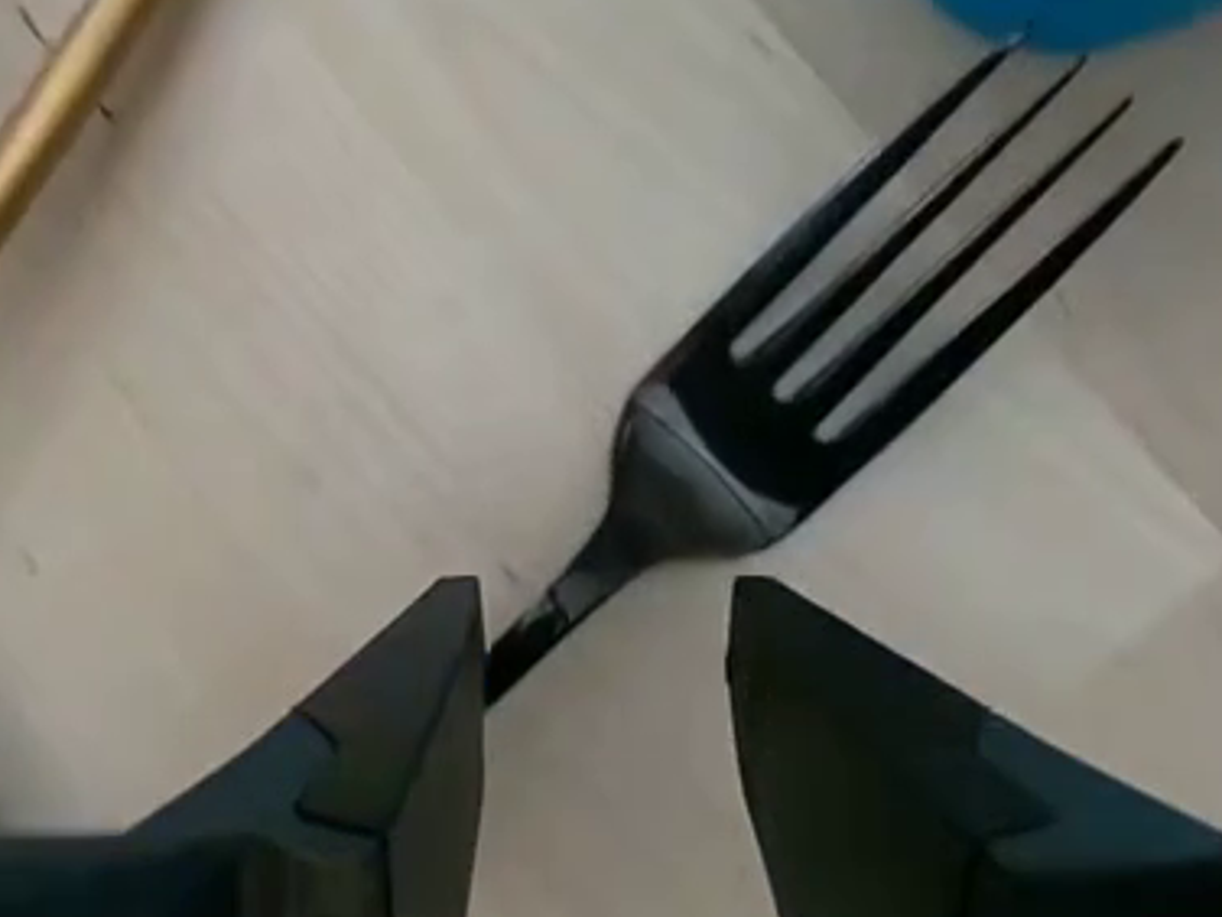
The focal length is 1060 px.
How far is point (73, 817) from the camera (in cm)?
13.1
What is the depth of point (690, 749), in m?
0.12
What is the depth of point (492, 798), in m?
0.13
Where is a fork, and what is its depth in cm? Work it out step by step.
Position in the image: (736, 453)
Endpoints: (718, 303), (872, 457)
Apparent span = √((872 − 718)² + (457 − 303)²) = 218 px
True span ≈ 2.6 cm
Depth = focal length × true span ÷ apparent span = 1060 × 2.6 ÷ 218 = 12.6 cm
